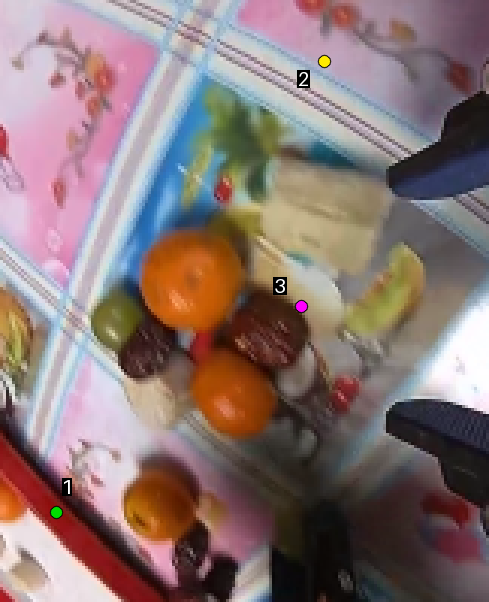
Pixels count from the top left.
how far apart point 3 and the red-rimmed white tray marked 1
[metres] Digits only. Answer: 0.204
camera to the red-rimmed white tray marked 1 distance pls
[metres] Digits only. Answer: 0.273
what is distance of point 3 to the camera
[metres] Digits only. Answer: 0.188
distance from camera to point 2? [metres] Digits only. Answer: 0.160
